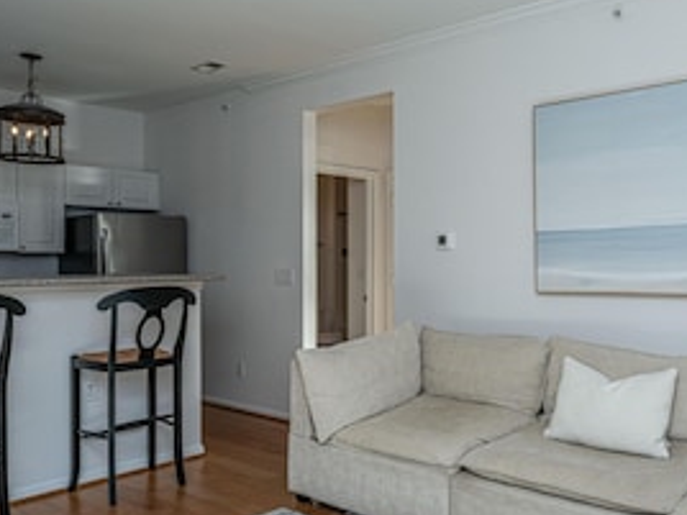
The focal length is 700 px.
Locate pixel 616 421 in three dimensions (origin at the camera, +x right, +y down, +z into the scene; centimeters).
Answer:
(109, 66, 265)

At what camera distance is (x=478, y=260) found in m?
4.01

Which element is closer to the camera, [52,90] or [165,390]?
[165,390]

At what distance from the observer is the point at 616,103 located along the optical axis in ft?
10.8

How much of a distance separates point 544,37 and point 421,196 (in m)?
1.20

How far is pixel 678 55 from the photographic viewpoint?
309 cm

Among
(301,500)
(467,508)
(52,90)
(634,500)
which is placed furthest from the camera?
(52,90)

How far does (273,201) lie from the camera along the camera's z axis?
550 cm

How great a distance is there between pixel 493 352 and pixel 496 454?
0.80 meters

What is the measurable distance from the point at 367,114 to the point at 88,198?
2407 millimetres

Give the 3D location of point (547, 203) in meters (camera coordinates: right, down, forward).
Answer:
(1.10, -0.29, 3.61)

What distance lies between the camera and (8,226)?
5937 millimetres

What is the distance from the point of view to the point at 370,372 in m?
3.54

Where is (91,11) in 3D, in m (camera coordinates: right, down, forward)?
(-1.31, -1.33, 4.17)

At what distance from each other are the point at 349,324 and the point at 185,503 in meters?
3.72

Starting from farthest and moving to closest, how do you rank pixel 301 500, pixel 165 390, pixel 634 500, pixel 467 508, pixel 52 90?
pixel 52 90 → pixel 165 390 → pixel 301 500 → pixel 467 508 → pixel 634 500

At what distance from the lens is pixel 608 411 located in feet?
8.80

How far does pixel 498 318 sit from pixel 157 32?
2628mm

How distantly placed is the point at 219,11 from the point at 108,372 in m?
1.99

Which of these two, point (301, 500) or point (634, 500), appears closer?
point (634, 500)

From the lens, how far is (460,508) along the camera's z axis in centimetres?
279

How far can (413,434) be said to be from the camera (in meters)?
3.09

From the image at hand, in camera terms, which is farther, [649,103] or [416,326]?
[416,326]
